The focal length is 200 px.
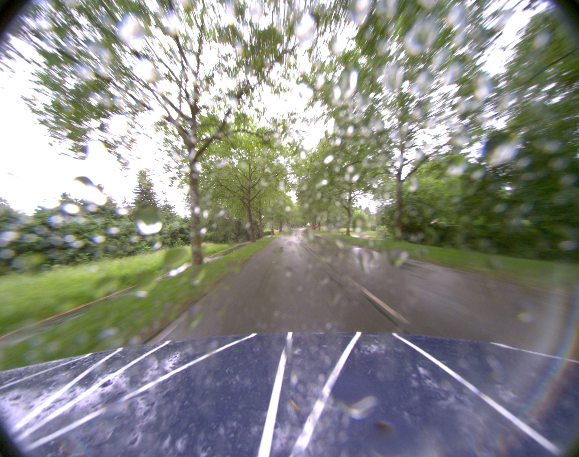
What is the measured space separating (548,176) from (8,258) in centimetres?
3949

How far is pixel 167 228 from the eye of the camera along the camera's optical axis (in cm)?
3093

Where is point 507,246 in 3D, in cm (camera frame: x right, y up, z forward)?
(1602, -113, 1505)

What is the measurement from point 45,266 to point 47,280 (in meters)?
7.33

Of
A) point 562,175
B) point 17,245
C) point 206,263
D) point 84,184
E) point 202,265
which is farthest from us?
point 84,184

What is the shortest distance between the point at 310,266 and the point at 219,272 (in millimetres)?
3686

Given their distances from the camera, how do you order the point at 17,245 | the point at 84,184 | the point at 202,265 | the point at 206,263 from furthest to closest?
the point at 84,184 → the point at 17,245 → the point at 206,263 → the point at 202,265

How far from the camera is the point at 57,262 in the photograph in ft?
56.2

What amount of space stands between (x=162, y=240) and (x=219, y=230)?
18372 mm

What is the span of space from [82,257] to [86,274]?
6.39 metres

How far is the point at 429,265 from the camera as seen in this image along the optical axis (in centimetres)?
789

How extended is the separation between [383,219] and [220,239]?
3495 cm

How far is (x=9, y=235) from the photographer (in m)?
14.6

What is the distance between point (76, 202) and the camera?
22079 millimetres

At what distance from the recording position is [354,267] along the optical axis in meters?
8.02

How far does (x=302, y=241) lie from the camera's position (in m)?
25.2

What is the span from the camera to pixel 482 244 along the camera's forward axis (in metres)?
16.9

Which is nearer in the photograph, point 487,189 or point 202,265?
point 202,265

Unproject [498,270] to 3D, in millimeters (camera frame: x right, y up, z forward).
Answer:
(6228, -1174, 6085)

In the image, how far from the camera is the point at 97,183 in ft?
82.7

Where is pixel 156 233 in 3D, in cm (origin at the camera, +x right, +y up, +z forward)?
(-1940, -39, 2945)

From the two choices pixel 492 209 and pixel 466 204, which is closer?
pixel 492 209
